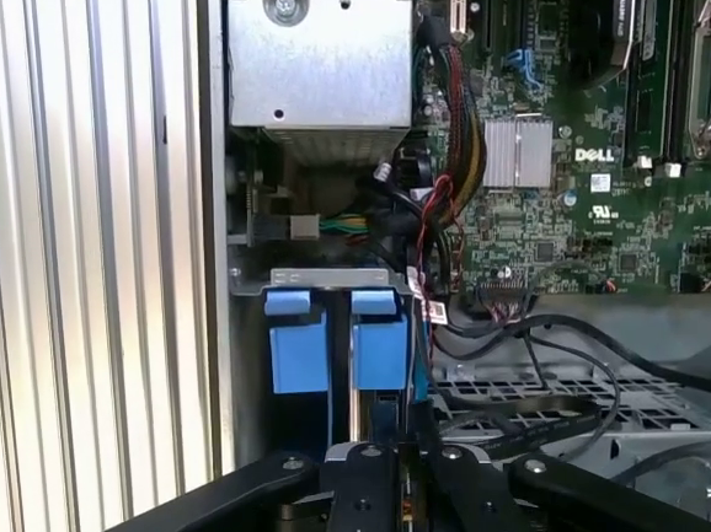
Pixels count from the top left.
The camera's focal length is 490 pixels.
Between the surface at (255, 446) and the surface at (365, 173), the lens is nearest to the surface at (255, 446).
The estimated depth of the surface at (185, 423) from the camera is 341mm.
The surface at (422, 119) is at a depth of 311mm.
